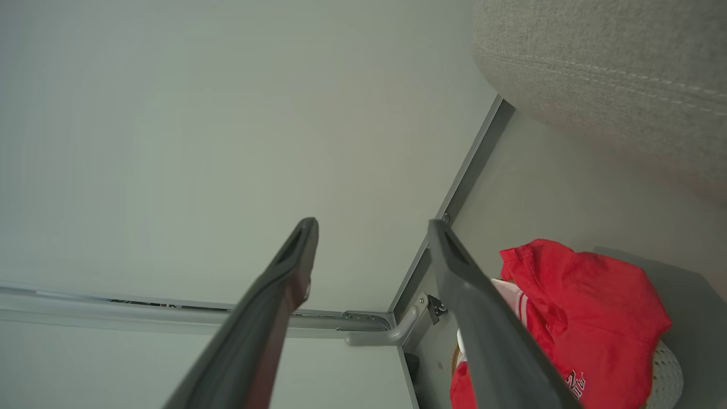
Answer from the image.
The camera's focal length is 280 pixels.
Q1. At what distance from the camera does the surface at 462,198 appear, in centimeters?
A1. 80.3

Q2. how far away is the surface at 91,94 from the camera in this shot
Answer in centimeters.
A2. 48.9

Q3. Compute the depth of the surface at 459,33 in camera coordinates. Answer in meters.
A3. 0.549

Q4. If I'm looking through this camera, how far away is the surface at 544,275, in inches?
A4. 13.5

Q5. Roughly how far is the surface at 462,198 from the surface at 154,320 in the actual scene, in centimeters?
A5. 89.8

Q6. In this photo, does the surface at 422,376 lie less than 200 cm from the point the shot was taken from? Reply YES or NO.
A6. YES

